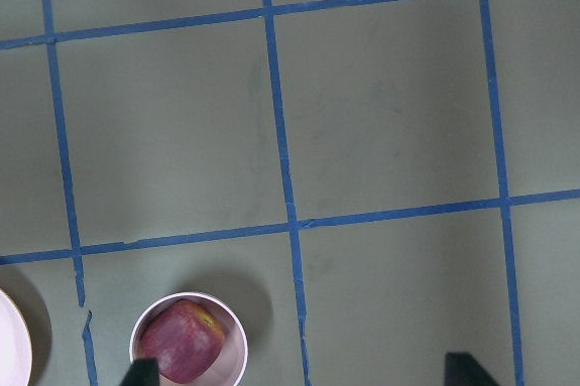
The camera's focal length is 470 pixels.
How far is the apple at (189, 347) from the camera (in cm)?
48.9
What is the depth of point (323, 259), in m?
0.524
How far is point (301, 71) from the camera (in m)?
0.513
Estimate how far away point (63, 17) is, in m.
0.513
